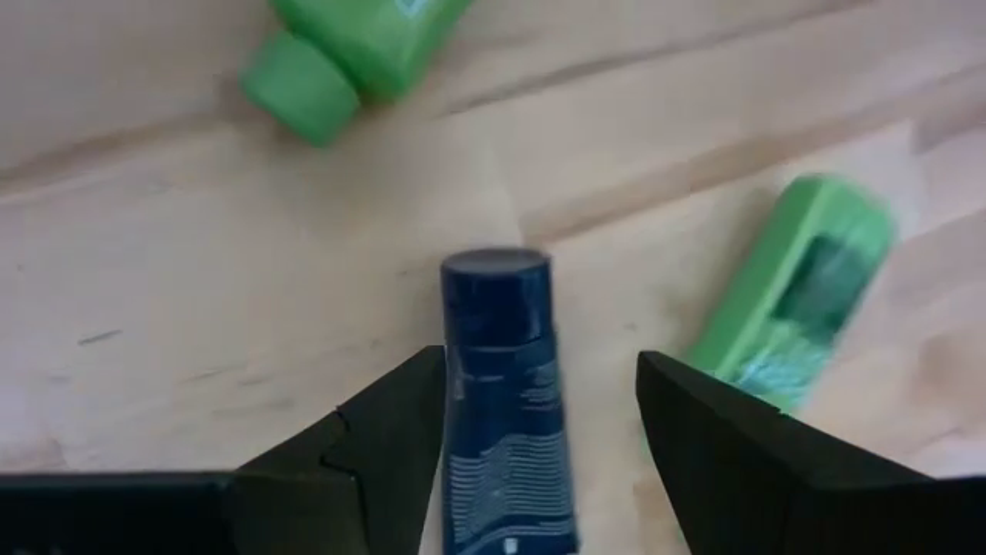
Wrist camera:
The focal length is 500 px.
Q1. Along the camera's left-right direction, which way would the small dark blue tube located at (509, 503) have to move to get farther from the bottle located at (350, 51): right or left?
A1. right

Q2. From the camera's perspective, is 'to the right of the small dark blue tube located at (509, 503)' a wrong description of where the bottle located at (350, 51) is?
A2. yes

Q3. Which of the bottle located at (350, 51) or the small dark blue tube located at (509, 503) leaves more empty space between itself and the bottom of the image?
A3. the bottle

